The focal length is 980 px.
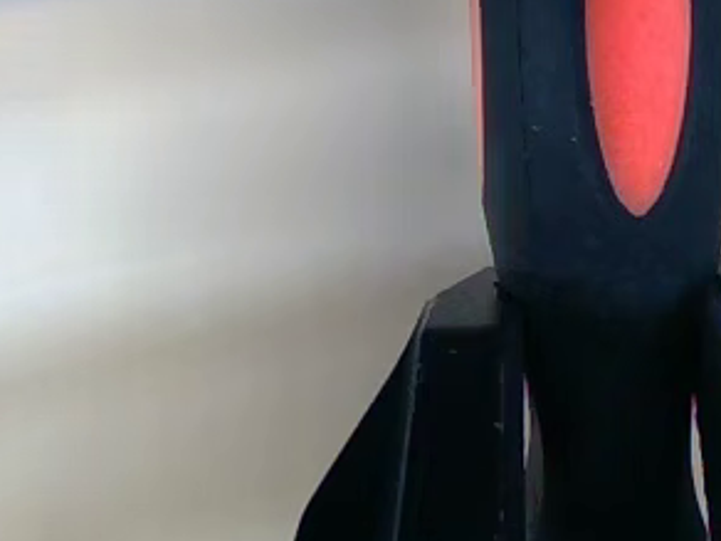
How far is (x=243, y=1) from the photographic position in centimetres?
26.0

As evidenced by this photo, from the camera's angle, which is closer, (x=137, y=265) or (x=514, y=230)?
(x=514, y=230)

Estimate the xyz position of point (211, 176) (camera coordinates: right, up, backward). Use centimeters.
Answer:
(-3.5, 2.3, -24.2)

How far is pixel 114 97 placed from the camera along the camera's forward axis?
0.816 feet

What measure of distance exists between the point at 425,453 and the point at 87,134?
19.4 centimetres

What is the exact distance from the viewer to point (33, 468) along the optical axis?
0.22 m

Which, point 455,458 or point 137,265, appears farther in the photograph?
point 137,265

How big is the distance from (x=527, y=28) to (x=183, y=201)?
0.552 feet

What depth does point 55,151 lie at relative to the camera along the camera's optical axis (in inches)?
9.58

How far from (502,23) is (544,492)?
0.147 feet

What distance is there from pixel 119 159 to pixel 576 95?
0.588 ft

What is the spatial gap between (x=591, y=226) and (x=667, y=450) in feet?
0.08

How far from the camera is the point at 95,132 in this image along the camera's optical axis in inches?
9.66

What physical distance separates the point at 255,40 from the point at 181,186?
0.04m

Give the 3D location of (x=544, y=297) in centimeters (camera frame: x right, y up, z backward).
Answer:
(1.6, -0.2, -8.6)

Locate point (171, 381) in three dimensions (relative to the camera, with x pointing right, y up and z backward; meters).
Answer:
(-0.041, -0.024, -0.225)

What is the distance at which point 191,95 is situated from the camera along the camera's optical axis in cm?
24.9

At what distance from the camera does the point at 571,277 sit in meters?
0.09

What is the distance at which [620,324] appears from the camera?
0.09 meters

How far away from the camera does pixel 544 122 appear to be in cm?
8.2
